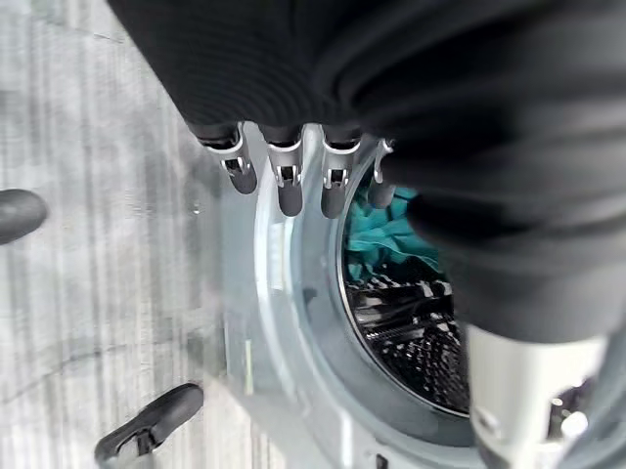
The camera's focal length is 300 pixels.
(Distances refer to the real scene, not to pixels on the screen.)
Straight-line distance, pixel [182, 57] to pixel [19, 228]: 0.547 metres.
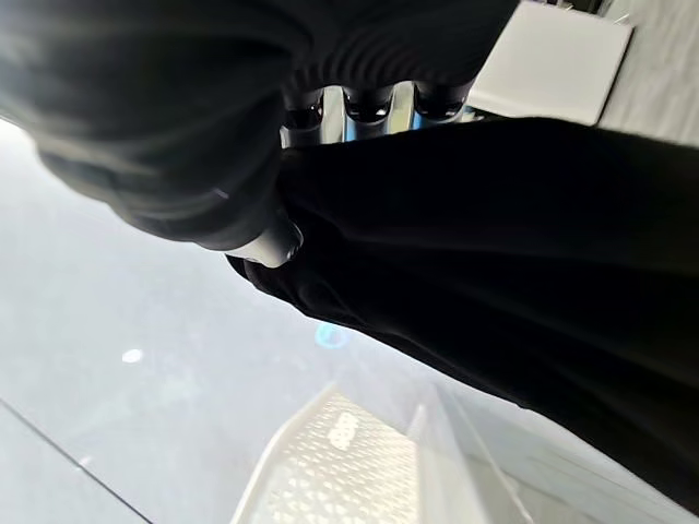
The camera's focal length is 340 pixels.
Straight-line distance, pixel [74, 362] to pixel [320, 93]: 0.807 metres.
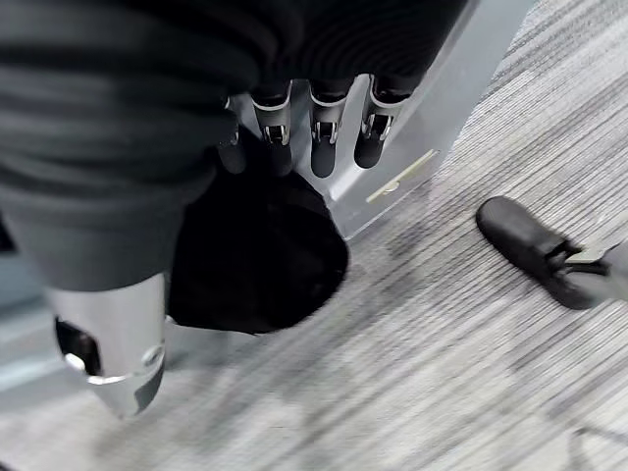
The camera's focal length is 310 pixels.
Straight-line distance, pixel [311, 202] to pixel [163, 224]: 0.143 metres.
